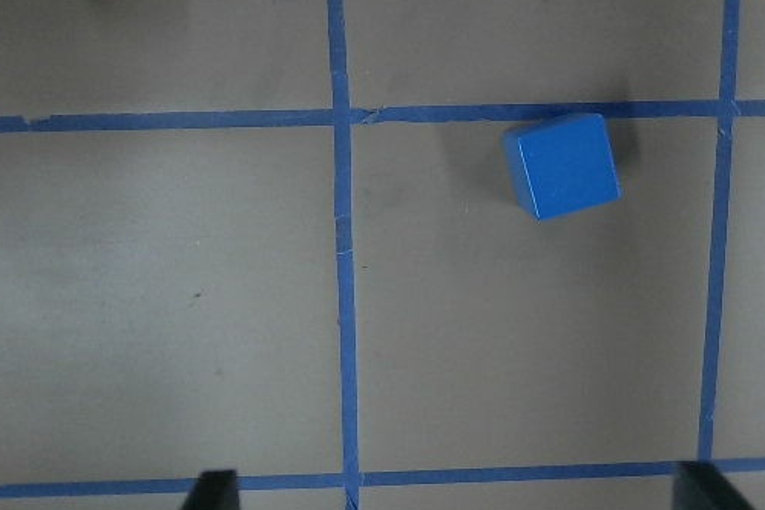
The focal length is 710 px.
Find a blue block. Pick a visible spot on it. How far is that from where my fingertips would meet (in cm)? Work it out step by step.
Where the fingertips would meet: pixel (451, 481), depth ≈ 16.0 cm
Blue block: pixel (560, 160), depth ≈ 39.3 cm
Ahead = object depth - fingertip depth = 39.3 - 16.0 = 23.3 cm
Right of the fingertips ≈ 7.7 cm
Down from the fingertips ≈ -9.4 cm
Total distance = sqrt(ahead^2 + right^2 + down^2) = sqrt(23.3^2 + 7.7^2 + (-9.4)^2) = 26.3 cm
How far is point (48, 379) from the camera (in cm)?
45.8
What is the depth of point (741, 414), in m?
0.478
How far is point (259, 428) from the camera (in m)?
0.468
